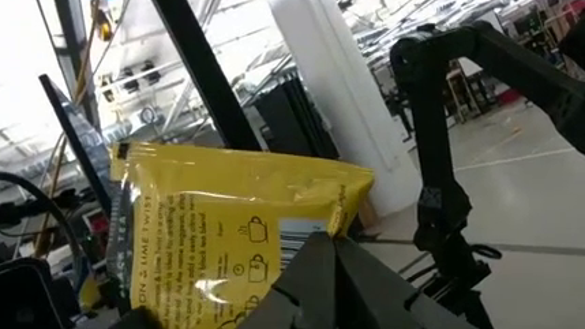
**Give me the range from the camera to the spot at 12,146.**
Depth: 4374 millimetres.

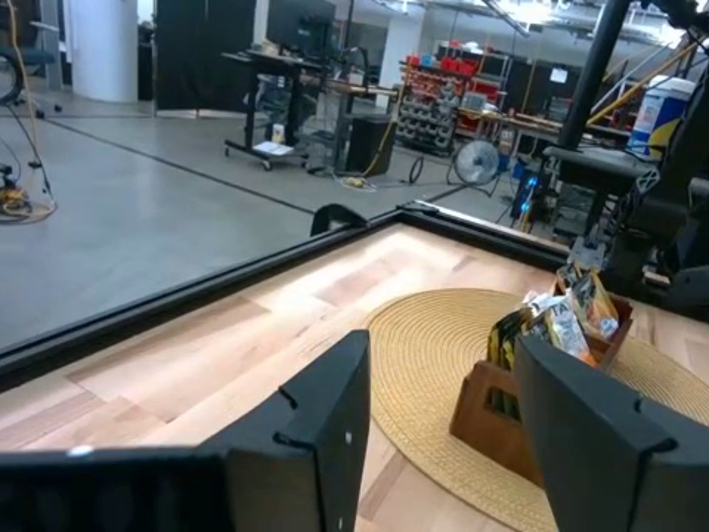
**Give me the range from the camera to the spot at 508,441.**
Depth: 289 millimetres.

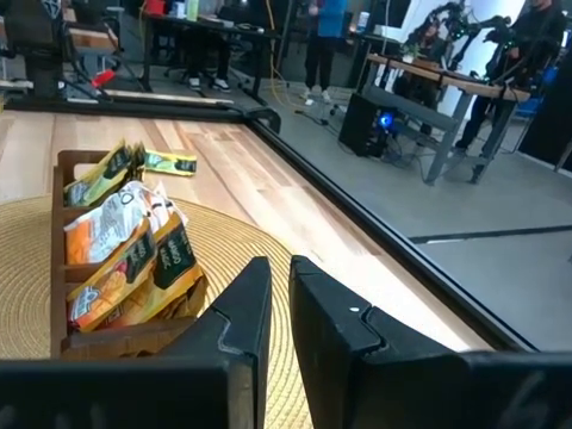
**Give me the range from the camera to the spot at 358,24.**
Depth: 4242 millimetres.

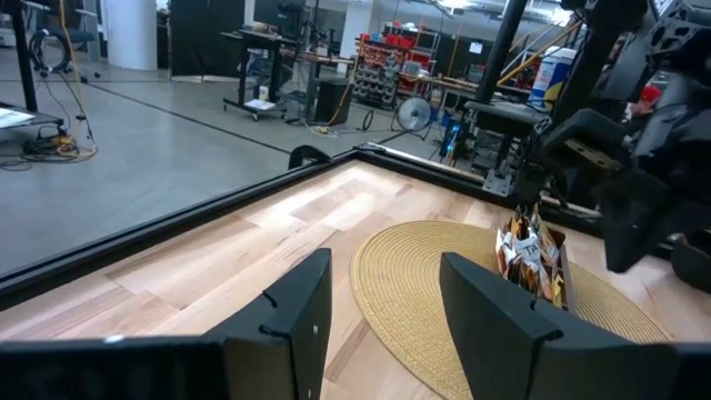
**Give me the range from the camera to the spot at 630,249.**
Depth: 285 millimetres.

